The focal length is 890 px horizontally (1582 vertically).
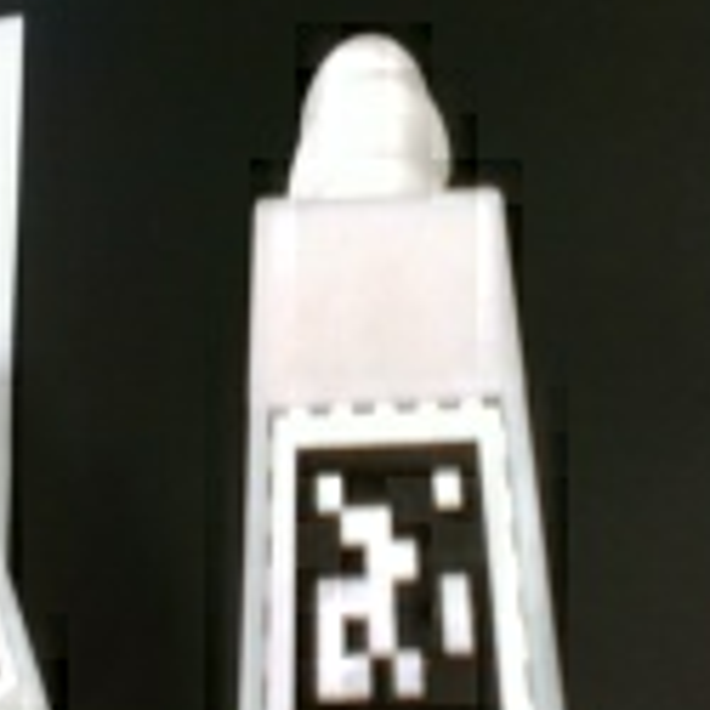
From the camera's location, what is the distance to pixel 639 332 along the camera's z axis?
0.759 feet

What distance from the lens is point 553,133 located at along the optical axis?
0.859 feet

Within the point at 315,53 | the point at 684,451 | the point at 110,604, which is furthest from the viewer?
the point at 315,53

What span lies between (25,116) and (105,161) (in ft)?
0.084

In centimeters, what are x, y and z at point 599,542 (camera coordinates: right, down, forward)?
(5.6, 2.4, 20.4)

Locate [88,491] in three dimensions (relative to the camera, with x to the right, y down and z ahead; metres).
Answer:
(-0.060, 0.017, 0.201)

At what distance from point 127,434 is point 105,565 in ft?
0.069

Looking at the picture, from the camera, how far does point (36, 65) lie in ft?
0.858

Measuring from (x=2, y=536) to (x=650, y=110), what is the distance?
19.1cm

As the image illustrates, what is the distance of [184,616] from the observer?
190mm

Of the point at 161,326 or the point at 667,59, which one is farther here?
the point at 667,59

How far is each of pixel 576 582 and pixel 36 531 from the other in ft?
0.392

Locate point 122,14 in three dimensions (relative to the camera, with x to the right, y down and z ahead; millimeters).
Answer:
(-70, -58, 274)

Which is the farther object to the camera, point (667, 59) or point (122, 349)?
point (667, 59)

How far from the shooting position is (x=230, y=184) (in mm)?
245

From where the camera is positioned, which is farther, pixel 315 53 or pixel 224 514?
pixel 315 53

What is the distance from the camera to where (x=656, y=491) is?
21.1 cm

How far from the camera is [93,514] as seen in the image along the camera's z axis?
19.9cm

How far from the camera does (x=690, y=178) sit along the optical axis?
0.257 m

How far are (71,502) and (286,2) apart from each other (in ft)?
0.399

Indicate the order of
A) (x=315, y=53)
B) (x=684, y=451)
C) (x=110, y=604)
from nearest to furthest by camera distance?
(x=110, y=604)
(x=684, y=451)
(x=315, y=53)

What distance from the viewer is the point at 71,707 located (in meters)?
0.180

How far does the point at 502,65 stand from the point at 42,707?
0.179 meters
